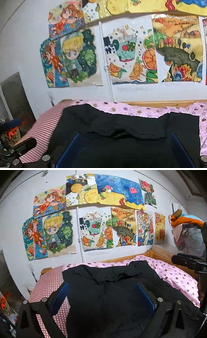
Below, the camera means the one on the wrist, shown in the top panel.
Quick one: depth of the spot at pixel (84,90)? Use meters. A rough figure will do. 0.78
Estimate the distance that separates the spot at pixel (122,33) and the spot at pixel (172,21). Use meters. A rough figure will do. 0.26
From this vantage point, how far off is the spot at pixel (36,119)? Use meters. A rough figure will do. 1.21
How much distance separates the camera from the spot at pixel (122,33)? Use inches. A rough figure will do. 23
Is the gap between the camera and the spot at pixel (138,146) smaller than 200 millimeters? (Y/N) N
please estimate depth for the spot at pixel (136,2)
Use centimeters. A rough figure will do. 49
